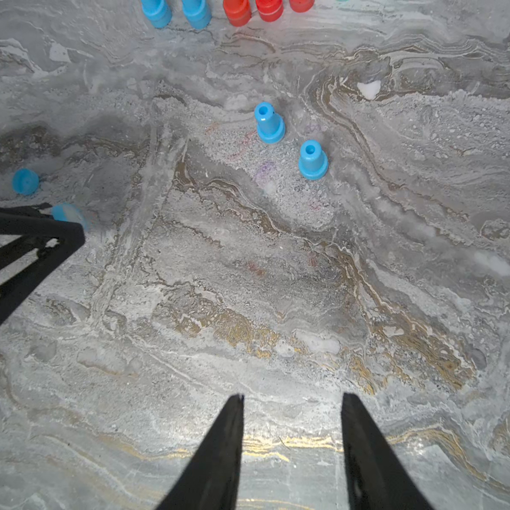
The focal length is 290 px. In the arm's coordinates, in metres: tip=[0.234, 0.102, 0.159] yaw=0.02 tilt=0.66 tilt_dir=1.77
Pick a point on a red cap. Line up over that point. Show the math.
Red cap: pixel (241, 16)
Where the gripper would land: (321, 349)
Gap right in the image ≈ -0.077 m
Gap up in the image ≈ 0.301 m
Image right, in the arm's axes = (cos(yaw), sin(yaw)) = (cos(0.02), sin(0.02)) = (1.000, 0.020)
Image up, in the arm's axes = (-sin(yaw), cos(yaw)) = (-0.020, 1.000)
Move = gap right × image right + gap up × image up = -0.077 × (1.000, 0.020) + 0.301 × (-0.020, 1.000) = (-0.083, 0.299) m
New position = tip + move = (0.234, 0.102) + (-0.083, 0.299) = (0.151, 0.401) m
Distance to move = √((-0.083)² + 0.299²) = 0.310 m
Lined up to begin with (within 0.02 m)? 0.310 ≥ 0.02, so no
